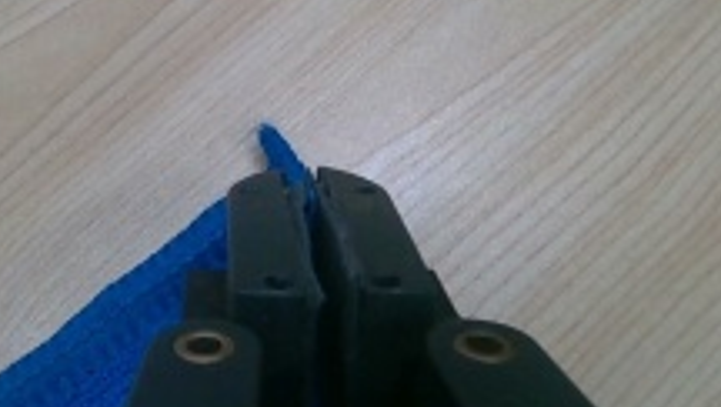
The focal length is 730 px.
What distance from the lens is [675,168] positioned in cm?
15.5

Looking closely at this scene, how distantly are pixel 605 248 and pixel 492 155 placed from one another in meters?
0.027

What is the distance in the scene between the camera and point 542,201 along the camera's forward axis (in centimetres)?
14.7

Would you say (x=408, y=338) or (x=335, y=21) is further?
(x=335, y=21)

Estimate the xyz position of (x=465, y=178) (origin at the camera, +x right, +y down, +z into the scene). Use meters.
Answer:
(0.019, -0.005, 0.146)

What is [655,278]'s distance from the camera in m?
0.146

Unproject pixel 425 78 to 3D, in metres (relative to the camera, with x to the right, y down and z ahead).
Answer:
(0.013, -0.026, 0.153)

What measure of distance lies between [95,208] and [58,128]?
1.9 cm

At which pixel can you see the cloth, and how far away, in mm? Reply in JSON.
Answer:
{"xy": [278, 148], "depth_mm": 138}

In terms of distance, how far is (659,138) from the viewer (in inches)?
6.20

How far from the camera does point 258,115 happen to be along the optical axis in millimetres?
142

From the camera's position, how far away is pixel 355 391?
0.081 m

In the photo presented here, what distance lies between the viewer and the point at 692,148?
158mm

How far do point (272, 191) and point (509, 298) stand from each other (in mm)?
56

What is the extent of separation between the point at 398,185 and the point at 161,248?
0.047m

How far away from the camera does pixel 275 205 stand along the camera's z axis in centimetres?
9.8

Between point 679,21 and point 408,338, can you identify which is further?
point 679,21

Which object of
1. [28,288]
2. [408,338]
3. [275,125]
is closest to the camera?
[408,338]
